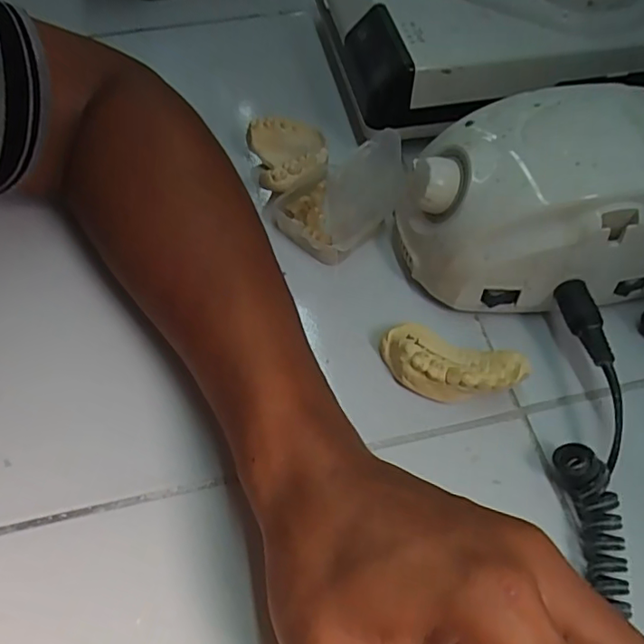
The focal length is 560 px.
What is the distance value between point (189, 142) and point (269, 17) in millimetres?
234

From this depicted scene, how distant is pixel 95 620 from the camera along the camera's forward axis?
230 millimetres

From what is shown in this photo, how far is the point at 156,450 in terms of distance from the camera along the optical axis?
10.58 inches

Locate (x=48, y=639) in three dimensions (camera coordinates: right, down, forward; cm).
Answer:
(-11.0, 12.8, 22.6)

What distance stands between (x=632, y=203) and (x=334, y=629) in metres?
0.224

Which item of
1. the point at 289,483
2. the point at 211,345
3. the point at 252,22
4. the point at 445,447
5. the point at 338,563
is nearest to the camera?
the point at 338,563

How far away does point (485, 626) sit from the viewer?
0.513 feet

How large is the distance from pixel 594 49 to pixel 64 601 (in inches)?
15.84

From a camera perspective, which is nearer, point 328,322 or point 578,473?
point 578,473

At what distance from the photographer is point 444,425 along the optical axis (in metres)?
0.277

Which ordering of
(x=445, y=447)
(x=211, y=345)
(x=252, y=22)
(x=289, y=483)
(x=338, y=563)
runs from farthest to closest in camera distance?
(x=252, y=22) → (x=445, y=447) → (x=211, y=345) → (x=289, y=483) → (x=338, y=563)

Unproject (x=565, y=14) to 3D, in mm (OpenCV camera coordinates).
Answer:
(144, -182, 330)

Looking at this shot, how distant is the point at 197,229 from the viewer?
0.260 m

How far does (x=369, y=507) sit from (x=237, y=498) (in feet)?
0.290

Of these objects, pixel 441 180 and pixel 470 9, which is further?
pixel 470 9

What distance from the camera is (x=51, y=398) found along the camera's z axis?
0.281 meters

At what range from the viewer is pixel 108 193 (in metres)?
0.278

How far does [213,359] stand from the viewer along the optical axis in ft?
0.785

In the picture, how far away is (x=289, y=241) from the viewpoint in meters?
0.335

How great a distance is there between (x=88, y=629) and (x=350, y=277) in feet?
0.697

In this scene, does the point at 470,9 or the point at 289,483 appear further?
the point at 470,9

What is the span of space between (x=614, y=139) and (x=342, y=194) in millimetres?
152

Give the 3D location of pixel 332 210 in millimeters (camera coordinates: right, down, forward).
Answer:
(6, -68, 341)
